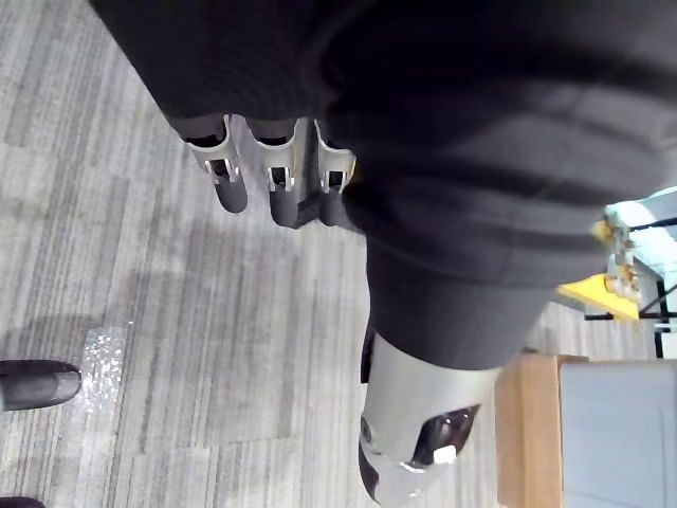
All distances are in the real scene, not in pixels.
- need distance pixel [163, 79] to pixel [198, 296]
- 59.7 centimetres.
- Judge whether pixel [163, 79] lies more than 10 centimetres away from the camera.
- No.
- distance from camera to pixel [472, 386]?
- 7.4 centimetres.
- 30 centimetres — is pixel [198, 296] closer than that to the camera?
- No.
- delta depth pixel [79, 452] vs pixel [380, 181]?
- 43.7 centimetres.
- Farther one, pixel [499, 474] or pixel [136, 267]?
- Pixel [499, 474].
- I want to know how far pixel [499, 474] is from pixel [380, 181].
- 148.8 centimetres.
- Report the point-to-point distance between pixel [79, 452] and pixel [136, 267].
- 30.1 centimetres.
